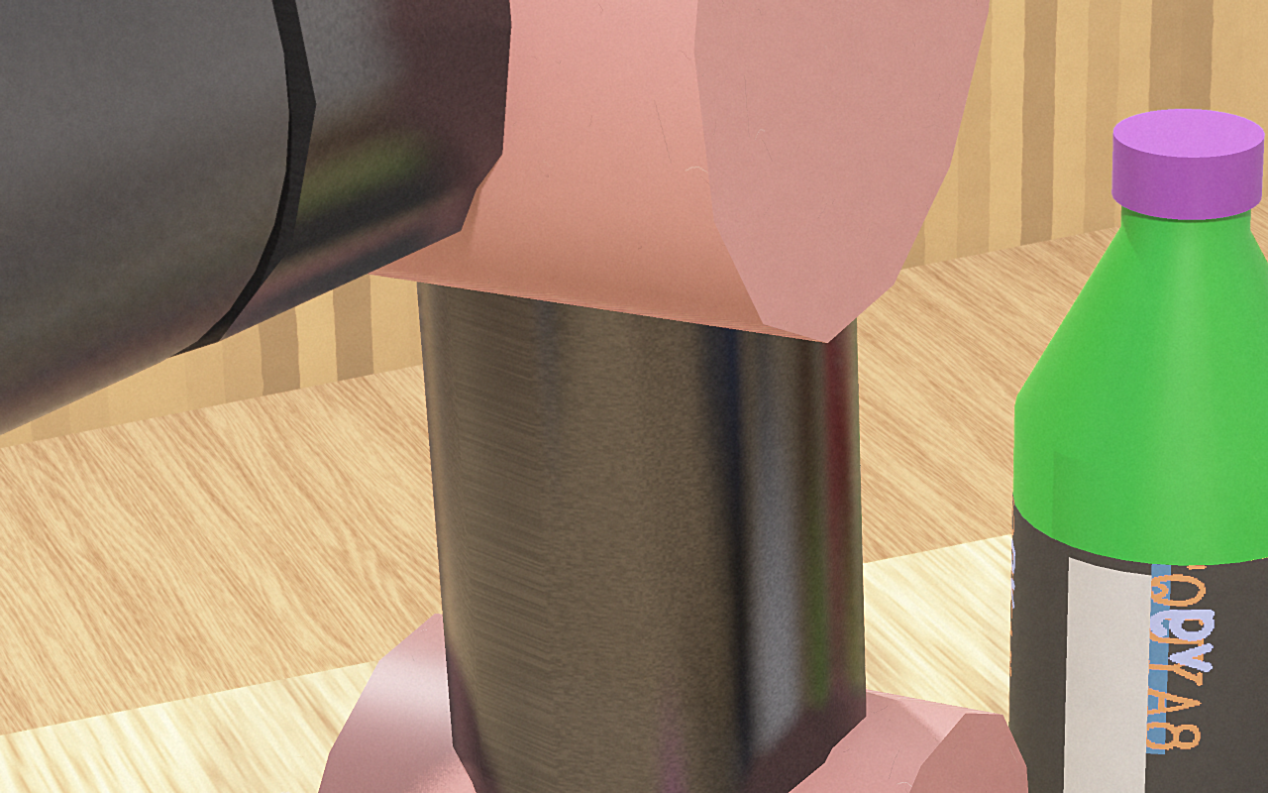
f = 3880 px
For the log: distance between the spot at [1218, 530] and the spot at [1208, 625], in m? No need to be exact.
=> 0.02 m
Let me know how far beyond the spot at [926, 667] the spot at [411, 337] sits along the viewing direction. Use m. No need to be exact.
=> 2.25 m
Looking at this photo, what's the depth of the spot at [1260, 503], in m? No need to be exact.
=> 0.77 m
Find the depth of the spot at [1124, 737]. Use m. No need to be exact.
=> 0.79 m
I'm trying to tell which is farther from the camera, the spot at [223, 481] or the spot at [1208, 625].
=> the spot at [223, 481]
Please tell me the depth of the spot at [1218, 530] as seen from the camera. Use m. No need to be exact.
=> 0.77 m
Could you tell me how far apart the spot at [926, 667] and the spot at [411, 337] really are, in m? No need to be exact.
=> 2.27 m
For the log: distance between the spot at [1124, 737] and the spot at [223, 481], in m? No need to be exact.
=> 2.29 m
